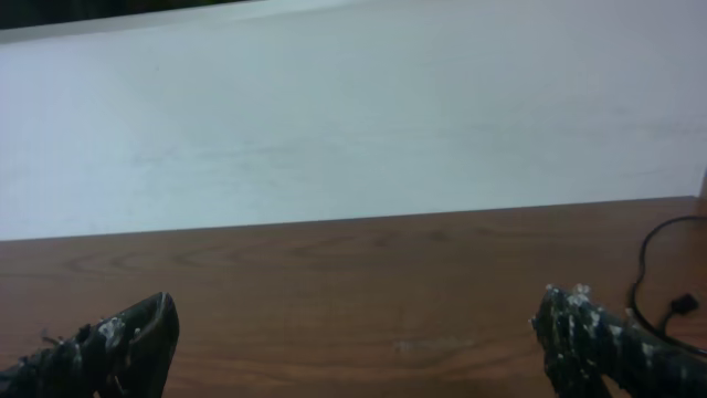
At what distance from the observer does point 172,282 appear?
532 mm

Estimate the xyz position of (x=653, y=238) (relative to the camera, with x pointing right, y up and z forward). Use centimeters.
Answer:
(44.2, -6.0, 51.7)

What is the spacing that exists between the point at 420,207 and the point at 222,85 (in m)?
0.397

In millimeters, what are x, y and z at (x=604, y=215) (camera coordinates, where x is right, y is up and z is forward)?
(425, -30, 593)

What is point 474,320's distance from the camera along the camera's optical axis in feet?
1.328

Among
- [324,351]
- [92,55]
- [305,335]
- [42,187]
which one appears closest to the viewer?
[324,351]

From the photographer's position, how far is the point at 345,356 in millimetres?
376

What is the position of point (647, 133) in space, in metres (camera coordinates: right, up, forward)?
(0.492, 0.106, 0.586)

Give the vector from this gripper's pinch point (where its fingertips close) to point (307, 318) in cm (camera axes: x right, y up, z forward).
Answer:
(-5.1, -11.3, 34.0)

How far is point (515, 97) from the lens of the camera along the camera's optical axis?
1.884 feet

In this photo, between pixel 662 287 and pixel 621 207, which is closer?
pixel 662 287

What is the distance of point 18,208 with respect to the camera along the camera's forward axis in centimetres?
69.2

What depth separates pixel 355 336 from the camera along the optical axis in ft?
1.315

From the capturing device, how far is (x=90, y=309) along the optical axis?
492mm

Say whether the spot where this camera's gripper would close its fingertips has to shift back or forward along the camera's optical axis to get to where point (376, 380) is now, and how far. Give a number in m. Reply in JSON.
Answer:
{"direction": "forward", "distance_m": 0.251}

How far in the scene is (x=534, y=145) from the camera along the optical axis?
0.601 metres

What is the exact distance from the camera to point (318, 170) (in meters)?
0.634

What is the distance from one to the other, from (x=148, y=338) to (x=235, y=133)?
0.573 meters

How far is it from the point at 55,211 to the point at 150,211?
19.3 centimetres

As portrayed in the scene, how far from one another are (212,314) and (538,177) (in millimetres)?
561

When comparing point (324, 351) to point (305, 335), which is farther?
point (305, 335)

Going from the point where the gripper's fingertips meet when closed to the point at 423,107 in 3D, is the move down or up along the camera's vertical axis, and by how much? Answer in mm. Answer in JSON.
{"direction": "up", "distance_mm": 181}

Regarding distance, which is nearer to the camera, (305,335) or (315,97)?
(305,335)

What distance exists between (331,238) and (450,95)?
30.3 cm

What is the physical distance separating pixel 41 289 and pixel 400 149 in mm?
607

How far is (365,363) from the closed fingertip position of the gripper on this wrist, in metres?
0.304

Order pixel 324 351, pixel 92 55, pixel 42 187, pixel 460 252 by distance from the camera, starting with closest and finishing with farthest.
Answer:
1. pixel 324 351
2. pixel 460 252
3. pixel 92 55
4. pixel 42 187
